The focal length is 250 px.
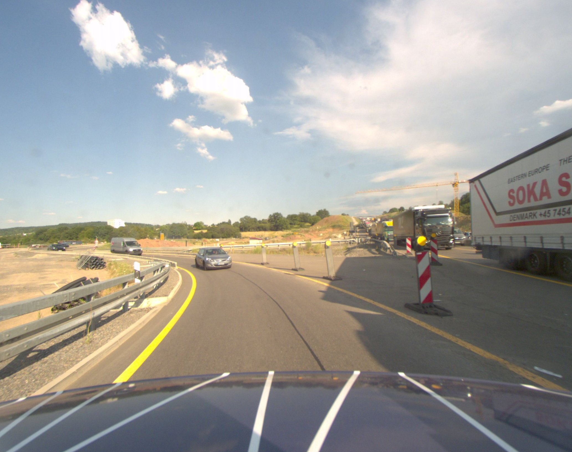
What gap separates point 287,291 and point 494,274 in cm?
799

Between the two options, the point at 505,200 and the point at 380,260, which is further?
the point at 380,260

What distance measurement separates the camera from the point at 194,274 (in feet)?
48.5

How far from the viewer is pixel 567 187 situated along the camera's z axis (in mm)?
7149

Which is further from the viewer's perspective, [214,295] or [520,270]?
[520,270]

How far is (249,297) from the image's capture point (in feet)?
25.1

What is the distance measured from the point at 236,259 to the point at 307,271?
1202 cm

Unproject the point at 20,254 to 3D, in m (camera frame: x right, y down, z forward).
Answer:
(-48.19, 5.06, 42.55)

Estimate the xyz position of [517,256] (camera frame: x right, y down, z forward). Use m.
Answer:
(8.16, 1.11, 9.45)

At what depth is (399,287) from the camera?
27.7 ft

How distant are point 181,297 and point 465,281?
968cm

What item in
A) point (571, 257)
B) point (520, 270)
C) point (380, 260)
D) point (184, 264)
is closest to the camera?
point (571, 257)

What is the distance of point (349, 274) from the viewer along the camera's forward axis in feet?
38.4

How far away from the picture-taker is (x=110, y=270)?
72.5 ft

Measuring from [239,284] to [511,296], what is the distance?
8469 millimetres

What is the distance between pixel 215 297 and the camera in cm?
797

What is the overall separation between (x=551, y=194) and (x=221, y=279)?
1209cm

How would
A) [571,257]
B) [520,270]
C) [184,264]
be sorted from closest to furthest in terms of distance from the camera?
[571,257]
[520,270]
[184,264]

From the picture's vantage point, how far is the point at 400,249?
27725mm

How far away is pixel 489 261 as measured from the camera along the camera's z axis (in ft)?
37.1

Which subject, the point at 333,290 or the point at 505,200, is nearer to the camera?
the point at 333,290

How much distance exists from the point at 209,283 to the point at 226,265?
440 cm

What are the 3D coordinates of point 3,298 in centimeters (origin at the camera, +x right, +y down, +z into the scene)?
(-1569, 397, 1279)
